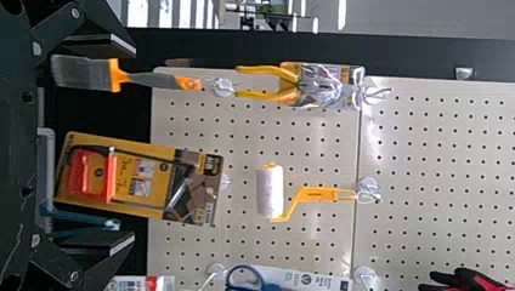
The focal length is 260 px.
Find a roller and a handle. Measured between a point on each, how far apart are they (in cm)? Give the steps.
Roller: pixel (271, 172), depth ≈ 39.3 cm
Handle: pixel (156, 80), depth ≈ 40.8 cm
Difference in the image plane ≈ 22.8 cm
Depth difference = 40.8 − 39.3 = 1.5 cm
Total distance = √(difference in the image plane² + depth difference²) = √(22.8² + 1.5²) = 22.8 cm
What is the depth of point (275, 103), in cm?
50.1
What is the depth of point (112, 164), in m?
0.43
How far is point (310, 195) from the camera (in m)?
0.42
